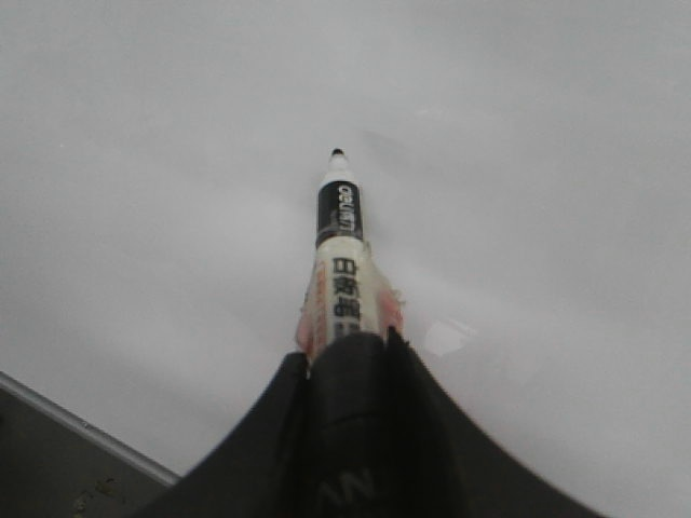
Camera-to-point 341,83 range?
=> 21.8 cm
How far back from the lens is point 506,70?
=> 19.3 cm
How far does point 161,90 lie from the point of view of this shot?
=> 25.6 cm
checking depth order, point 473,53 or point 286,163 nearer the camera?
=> Point 473,53
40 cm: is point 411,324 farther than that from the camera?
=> No
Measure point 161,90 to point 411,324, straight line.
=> 16.3 cm
